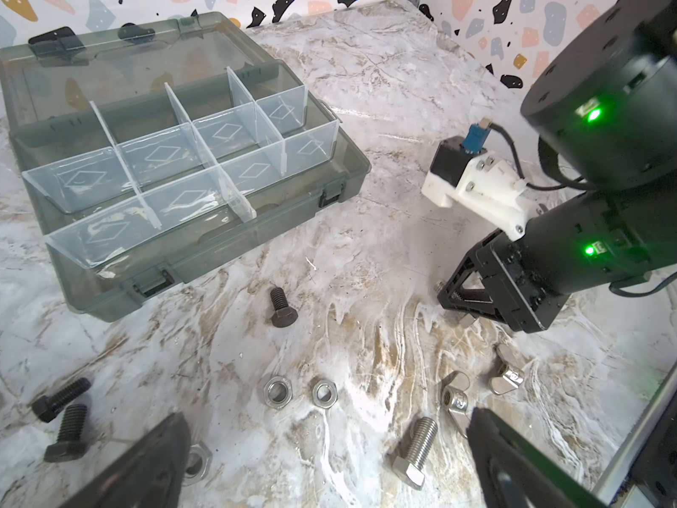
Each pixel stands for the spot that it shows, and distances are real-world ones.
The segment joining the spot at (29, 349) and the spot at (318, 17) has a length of 605 mm.
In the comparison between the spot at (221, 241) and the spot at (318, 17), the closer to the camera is the spot at (221, 241).
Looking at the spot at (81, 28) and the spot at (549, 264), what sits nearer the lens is the spot at (549, 264).
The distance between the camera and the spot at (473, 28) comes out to 604 mm.
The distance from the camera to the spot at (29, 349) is 227 mm.
